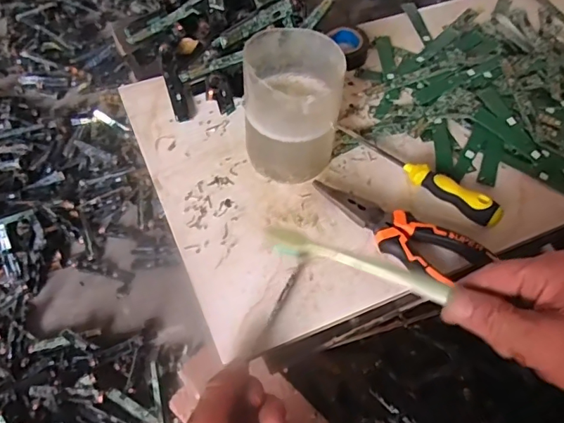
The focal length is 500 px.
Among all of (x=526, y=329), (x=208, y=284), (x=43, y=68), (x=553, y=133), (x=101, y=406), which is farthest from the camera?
(x=43, y=68)

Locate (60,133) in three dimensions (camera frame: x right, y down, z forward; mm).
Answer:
(-423, -149, 958)

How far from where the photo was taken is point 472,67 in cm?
49.0

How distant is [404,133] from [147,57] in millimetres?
263

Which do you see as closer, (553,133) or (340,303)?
(340,303)

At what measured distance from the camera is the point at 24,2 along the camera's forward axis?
114.3 cm

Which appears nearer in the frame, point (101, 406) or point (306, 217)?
point (306, 217)

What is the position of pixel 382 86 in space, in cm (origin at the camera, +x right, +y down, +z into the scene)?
(9.7, -12.1, 48.6)

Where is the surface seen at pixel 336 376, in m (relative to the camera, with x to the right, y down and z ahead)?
(0.082, 0.251, 0.761)

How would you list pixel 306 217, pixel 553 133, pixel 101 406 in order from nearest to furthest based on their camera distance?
pixel 306 217 → pixel 553 133 → pixel 101 406

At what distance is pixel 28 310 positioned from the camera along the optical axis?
0.80 meters

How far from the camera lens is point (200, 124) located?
45.6 cm

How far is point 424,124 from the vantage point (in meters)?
0.46

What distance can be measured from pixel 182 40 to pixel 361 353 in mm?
520

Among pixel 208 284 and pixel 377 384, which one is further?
pixel 377 384

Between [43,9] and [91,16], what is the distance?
0.325 ft

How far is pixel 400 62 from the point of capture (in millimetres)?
505

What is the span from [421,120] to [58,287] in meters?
0.65

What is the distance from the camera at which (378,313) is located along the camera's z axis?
0.38m

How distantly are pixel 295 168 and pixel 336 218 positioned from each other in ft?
0.17

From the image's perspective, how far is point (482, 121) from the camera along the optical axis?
45.8 cm

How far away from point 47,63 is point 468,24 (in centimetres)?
85.7

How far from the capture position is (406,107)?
0.47 m
